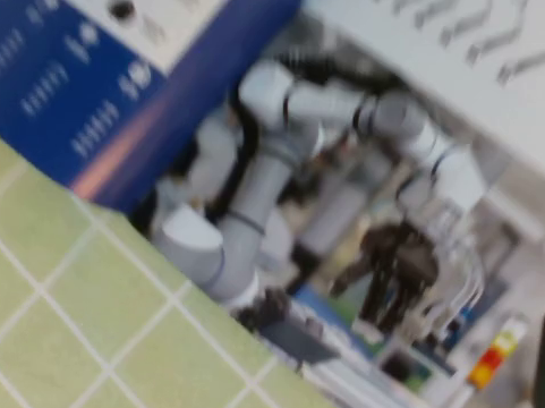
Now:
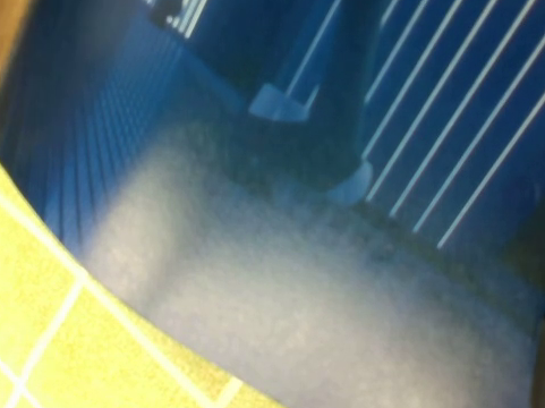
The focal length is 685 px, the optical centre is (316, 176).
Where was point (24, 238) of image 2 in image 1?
[134, 273]
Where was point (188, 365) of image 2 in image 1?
[237, 358]
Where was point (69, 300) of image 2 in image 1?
[159, 315]
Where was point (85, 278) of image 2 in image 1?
[174, 301]
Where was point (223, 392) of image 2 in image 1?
[258, 376]
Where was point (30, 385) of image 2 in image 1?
[117, 371]
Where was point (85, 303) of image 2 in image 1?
[171, 317]
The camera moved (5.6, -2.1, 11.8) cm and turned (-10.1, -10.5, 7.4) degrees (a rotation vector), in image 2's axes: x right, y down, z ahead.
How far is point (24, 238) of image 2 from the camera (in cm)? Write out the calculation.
Same point in image 1: (134, 273)
Lens distortion: small
Without the rotation = (134, 273) rotated by (10.1, 10.5, -7.4) degrees = (270, 164)
Disparity in x = 270 - 24 = 246 px
Pixels from centre = 270 - 316 = -46 px
Depth = (focal length × move right - pixels from centre × move ahead) / disparity = (685 × 5.6 - (-46) × 11.8) / 246 = (3836 - (-542.8)) / 246 = 4378.8 / 246 = 17.8 cm
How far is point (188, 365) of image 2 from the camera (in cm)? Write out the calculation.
Same point in image 1: (237, 358)
Lens distortion: small
Without the rotation = (237, 358) rotated by (10.1, 10.5, -7.4) degrees = (379, 233)
Disparity in x = 379 - 188 = 191 px
Pixels from centre = 379 - 316 = 63 px
Depth = (focal length × move right - pixels from centre × move ahead) / disparity = (685 × 5.6 - 63 × 11.8) / 191 = (3836 - 743.4) / 191 = 3092.6 / 191 = 16.2 cm
